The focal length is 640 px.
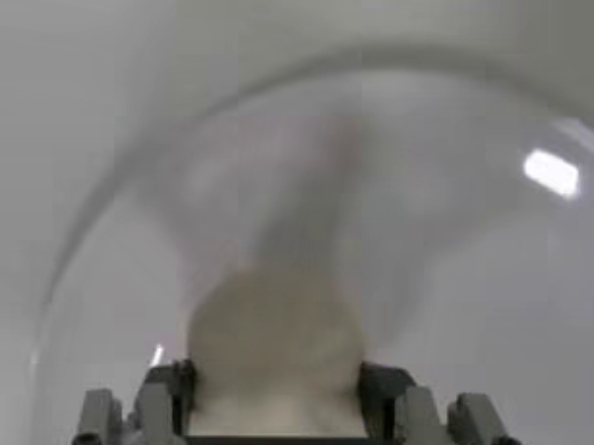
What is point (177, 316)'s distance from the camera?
28.1cm

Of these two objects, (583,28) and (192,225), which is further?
(583,28)

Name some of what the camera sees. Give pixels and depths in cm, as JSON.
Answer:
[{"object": "plate", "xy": [548, 178], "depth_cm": 29.6}]

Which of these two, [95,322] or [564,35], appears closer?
[95,322]

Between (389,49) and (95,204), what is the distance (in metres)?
0.16

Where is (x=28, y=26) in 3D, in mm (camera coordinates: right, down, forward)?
(-128, -93, 291)

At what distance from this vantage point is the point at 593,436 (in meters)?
0.31

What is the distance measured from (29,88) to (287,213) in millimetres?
135

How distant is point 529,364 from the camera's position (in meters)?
0.30

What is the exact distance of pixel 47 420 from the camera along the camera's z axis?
26.9 cm

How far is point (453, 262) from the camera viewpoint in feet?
0.98

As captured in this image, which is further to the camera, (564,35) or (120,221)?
(564,35)

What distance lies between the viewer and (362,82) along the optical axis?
0.28m

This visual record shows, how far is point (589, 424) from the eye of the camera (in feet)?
1.00

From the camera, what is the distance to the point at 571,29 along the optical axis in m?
0.32

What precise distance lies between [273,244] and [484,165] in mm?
102

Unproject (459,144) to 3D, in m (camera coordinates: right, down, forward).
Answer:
(0.071, -0.035, 0.290)

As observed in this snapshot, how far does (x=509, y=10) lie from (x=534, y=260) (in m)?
0.12
